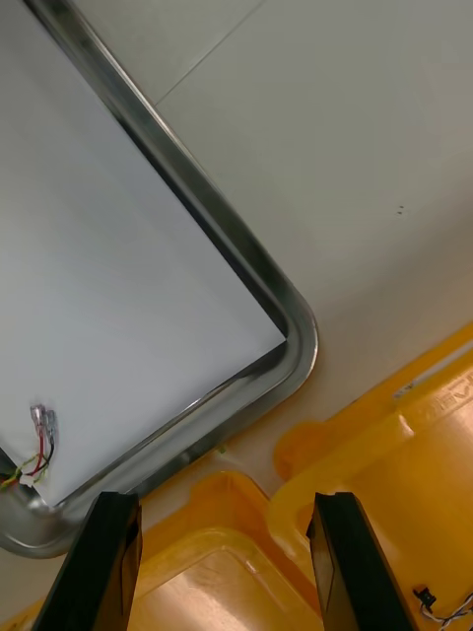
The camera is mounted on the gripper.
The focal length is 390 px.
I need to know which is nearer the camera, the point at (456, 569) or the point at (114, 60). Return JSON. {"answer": "point at (114, 60)"}
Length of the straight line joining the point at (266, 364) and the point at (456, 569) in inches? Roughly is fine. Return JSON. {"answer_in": 8}
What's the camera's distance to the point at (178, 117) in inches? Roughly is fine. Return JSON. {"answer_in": 9}
